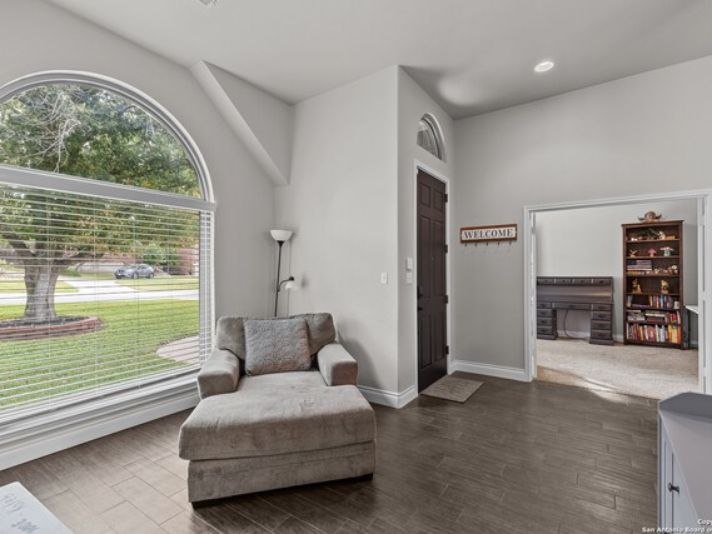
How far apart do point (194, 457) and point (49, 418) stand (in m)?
1.37

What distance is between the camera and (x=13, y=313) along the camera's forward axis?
91.3 inches

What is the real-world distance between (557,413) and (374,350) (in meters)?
1.65

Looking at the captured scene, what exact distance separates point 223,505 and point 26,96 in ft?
9.60

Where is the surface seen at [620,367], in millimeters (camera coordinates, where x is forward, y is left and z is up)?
(4684, -3386, -1285)

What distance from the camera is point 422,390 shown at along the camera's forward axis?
12.1ft

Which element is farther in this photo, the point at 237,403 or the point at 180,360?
the point at 180,360

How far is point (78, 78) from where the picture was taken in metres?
2.65

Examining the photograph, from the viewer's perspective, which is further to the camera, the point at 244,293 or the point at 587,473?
the point at 244,293

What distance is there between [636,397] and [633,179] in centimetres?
212

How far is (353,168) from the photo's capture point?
139 inches

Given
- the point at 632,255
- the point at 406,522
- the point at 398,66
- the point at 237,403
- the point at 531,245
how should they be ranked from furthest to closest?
the point at 632,255 > the point at 531,245 > the point at 398,66 > the point at 237,403 > the point at 406,522

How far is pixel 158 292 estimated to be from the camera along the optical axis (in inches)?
123

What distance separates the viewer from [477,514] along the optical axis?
185 cm

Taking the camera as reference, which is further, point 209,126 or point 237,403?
point 209,126

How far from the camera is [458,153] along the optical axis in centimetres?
449

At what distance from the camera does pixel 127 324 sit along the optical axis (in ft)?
9.56

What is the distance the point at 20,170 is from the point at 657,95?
5.19 metres

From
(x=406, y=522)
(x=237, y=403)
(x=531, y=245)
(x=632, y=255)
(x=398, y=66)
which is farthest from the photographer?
(x=632, y=255)

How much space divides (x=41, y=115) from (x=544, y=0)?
141 inches

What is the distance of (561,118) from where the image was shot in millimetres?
3850

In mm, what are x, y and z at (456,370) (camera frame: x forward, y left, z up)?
(4419, -1218, -1267)

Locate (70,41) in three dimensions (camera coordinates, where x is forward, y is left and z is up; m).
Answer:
(2.53, 2.03, 1.60)
